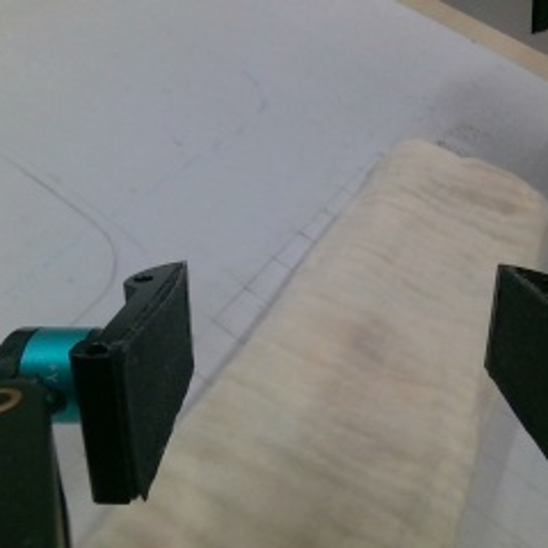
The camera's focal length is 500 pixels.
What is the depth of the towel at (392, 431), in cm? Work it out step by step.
Real size ~ 8.3 cm
Endpoints: (259, 328), (468, 490)
Size in the image = sqrt((468 - 259)**2 + (490 - 328)**2) = 264 px
Distance = focal length * real size / size in the image = 500 * 8.3 / 264 = 15.7 cm
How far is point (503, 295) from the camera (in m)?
0.098
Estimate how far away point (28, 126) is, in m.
0.213
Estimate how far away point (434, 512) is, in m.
0.146
